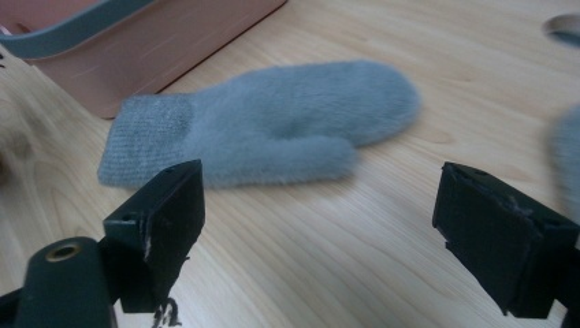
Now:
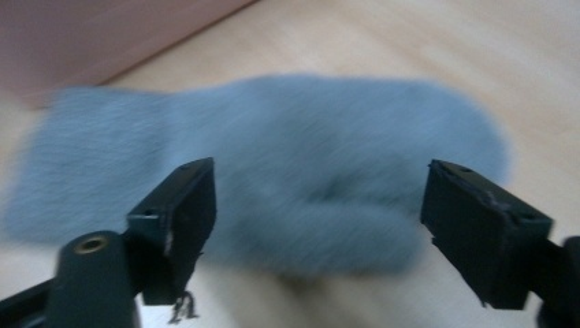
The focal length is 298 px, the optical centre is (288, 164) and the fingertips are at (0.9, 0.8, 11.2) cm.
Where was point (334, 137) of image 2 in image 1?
[290, 98]
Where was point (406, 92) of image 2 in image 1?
[344, 67]
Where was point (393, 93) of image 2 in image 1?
[330, 69]
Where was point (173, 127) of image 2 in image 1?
[192, 110]
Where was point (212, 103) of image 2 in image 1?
[218, 93]
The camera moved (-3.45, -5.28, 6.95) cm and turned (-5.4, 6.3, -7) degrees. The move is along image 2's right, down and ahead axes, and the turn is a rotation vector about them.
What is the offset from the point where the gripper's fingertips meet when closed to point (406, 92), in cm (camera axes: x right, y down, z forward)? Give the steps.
In image 1: (344, 67)
Lens distortion: small
With the camera's turn undone = (344, 67) rotated by (5.4, -6.3, 7) degrees = (325, 43)
Disparity in x = 325 - 406 = -81 px
Pixels from centre = 325 - 288 = 37 px
Depth = (focal length × move right - pixels from centre × move ahead) / disparity = (298 × (-3.45) - 37 × 6.95) / (-81) = (-1028.1 - 257.15) / (-81) = -1285.25 / (-81) = 15.9 cm
Right of the camera = (x - centre x) × depth / focal length = (406 - 288) × 15.9 / 298 = 6.3 cm
Down from the camera = (y - centre y) × depth / focal length = (92 - 164) × 15.9 / 298 = -3.8 cm
From the fingertips = (right, down, depth) - fingertips = (6.3, -3.8, 15.9) - (0.9, 0.8, 11.2) = (5.4, -4.6, 4.7) cm
Between the fingers? no
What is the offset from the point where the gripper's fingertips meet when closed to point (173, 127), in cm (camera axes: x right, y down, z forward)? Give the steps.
In image 1: (192, 110)
Lens distortion: small
With the camera's turn undone = (192, 110) rotated by (5.4, -6.3, 7) degrees = (161, 63)
Disparity in y = 63 - 127 = -64 px
Pixels from centre = 63 - 164 = -101 px
Depth = (focal length × move down - pixels from centre × move ahead) / disparity = (298 × (-5.28) - (-101) × 6.95) / (-64) = (-1573.44 - (-701.95)) / (-64) = -871.49 / (-64) = 13.6 cm
Right of the camera = (x - centre x) × depth / focal length = (173 - 288) × 13.6 / 298 = -5.2 cm
Down from the camera = (y - centre y) × depth / focal length = (127 - 164) × 13.6 / 298 = -1.7 cm
From the fingertips = (right, down, depth) - fingertips = (-5.2, -1.7, 13.6) - (0.9, 0.8, 11.2) = (-6.1, -2.5, 2.4) cm
Between the fingers? no
